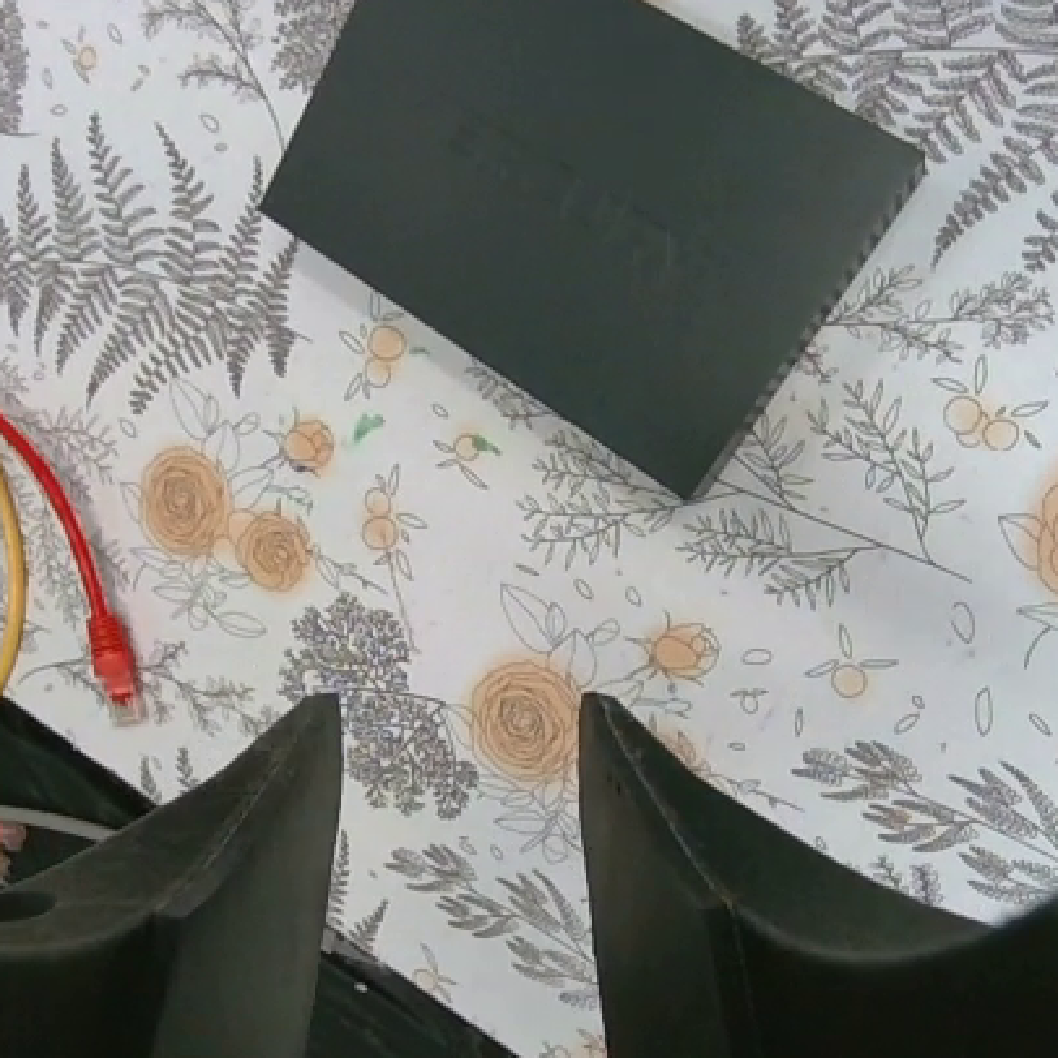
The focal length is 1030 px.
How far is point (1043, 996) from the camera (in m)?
0.036
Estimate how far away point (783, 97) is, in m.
0.246
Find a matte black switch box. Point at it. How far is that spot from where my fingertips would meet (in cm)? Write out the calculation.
Where the fingertips would meet: at (458, 719), depth ≈ 14.9 cm
Matte black switch box: at (598, 196), depth ≈ 26.7 cm
Forward = object depth − fingertip depth = 26.7 − 14.9 = 11.8 cm
Right of the fingertips ≈ 3.5 cm
Down from the fingertips ≈ -12.1 cm
Distance = √(forward² + right² + down²) = √(11.8² + 3.5² + (-12.1)²) = 17.3 cm
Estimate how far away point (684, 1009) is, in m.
0.077
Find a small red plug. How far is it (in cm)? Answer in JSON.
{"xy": [110, 642], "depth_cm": 37.3}
